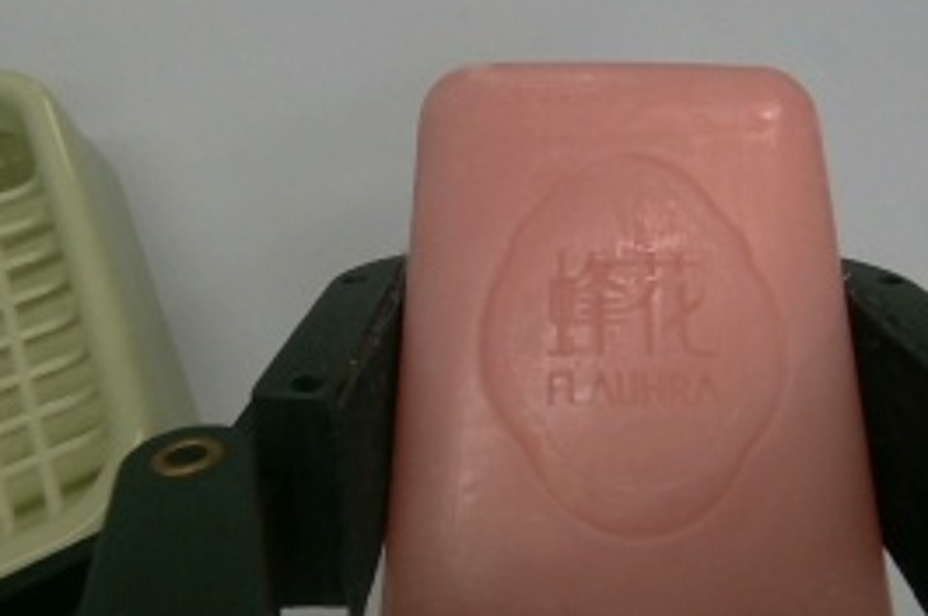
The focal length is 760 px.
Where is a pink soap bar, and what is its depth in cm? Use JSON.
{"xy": [632, 523], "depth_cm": 7.4}
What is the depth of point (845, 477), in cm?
7.8
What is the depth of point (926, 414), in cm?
7.5
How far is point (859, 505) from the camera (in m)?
0.079
